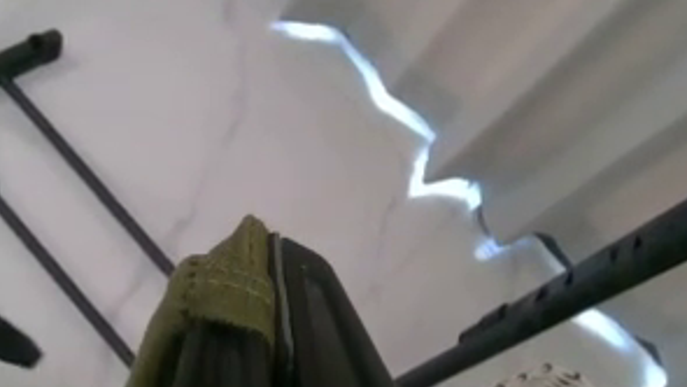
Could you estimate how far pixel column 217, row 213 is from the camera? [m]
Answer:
Its depth is about 1.206 m.
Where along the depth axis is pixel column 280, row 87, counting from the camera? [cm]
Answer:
Roughly 142.6 cm.
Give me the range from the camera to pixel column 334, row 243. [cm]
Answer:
I'd say 129.5 cm.
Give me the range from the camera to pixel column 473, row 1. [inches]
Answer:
It's about 54.3 in away.
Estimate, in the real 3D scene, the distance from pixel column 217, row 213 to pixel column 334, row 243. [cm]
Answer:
It's about 21.1 cm.
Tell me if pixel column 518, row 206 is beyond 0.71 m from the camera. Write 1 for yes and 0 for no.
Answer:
1
